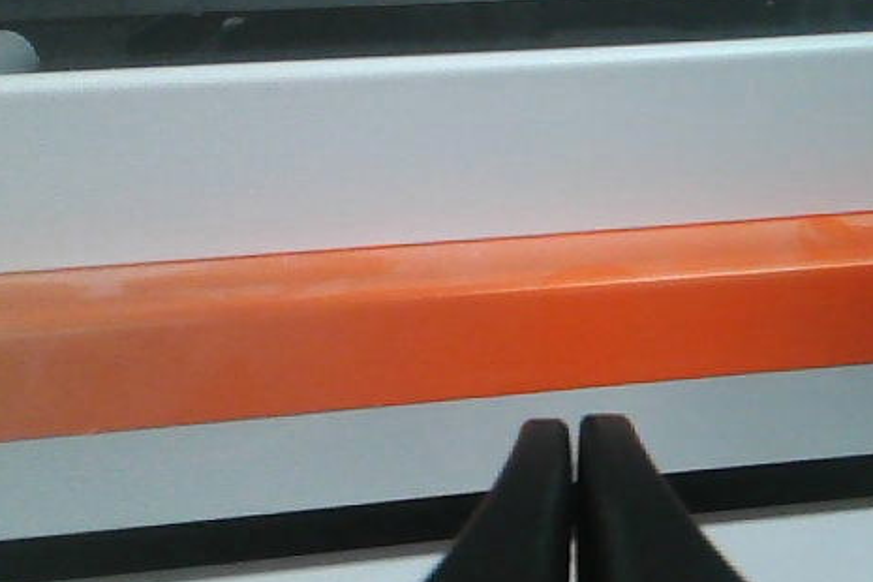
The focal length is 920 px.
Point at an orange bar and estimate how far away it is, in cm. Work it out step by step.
Pixel: (596, 308)
Edges: (588, 233), (600, 384)
Size in the image = √((600 - 588)² + (384 - 233)²) = 151 px
Real size ≈ 3.0 cm
Distance from the camera = focal length × real size / size in the image = 920 × 3.0 / 151 = 18.3 cm
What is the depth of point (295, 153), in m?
0.172
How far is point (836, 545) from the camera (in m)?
0.209
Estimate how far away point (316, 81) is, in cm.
16.7
